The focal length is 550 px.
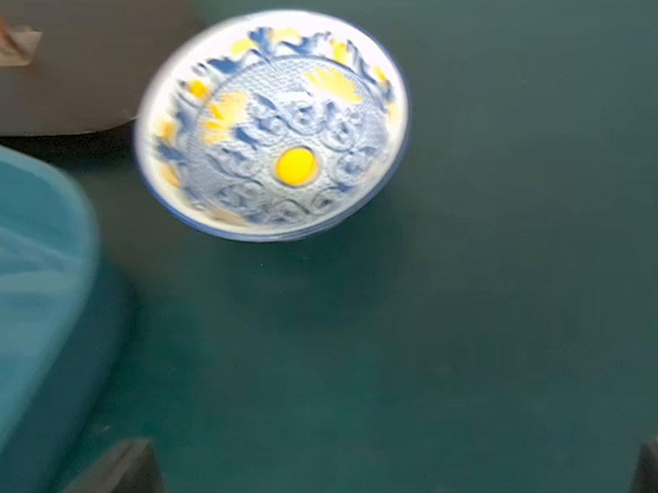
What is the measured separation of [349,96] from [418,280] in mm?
96

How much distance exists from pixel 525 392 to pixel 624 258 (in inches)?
3.46

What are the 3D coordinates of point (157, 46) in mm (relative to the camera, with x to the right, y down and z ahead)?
(-106, -118, 339)

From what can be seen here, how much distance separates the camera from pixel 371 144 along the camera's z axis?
26.6 cm

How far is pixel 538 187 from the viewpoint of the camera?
0.30 metres

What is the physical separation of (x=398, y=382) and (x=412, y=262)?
0.06m

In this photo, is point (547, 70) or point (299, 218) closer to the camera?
point (299, 218)

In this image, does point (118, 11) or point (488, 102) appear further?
point (118, 11)

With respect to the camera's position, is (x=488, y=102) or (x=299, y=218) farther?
(x=488, y=102)

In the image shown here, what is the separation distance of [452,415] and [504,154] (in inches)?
5.50

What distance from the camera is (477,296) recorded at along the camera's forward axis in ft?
0.90

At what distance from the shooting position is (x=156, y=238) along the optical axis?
0.982ft

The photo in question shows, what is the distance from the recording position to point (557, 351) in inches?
10.31

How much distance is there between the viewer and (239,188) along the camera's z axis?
285 mm

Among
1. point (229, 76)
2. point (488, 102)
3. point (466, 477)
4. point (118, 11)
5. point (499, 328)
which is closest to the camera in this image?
point (466, 477)

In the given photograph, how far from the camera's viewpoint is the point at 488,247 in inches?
11.26

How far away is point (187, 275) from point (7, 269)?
0.289ft

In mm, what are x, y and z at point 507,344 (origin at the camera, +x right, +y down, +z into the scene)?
(86, 42, 265)

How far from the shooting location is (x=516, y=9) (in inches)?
14.12

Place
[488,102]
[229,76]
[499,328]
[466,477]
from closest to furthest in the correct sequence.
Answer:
[466,477] → [499,328] → [229,76] → [488,102]

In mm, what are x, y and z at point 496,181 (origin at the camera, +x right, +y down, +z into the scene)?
(95, -35, 302)

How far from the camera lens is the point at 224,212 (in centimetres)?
26.6

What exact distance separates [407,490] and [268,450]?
0.202ft
